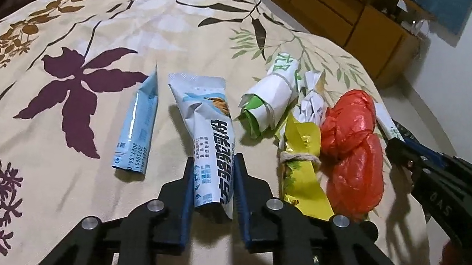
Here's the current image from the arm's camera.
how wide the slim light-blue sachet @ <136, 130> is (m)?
0.020 metres.
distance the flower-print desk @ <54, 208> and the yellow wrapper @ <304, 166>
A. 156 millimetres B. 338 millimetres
A.
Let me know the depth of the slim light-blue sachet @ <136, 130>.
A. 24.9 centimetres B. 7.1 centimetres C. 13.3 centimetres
C.
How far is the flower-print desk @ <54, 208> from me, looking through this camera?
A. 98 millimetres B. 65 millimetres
A.
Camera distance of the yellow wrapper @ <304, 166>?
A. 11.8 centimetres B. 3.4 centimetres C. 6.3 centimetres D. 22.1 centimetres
A.
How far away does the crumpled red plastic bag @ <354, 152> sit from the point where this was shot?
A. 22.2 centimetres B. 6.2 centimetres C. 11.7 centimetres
C.
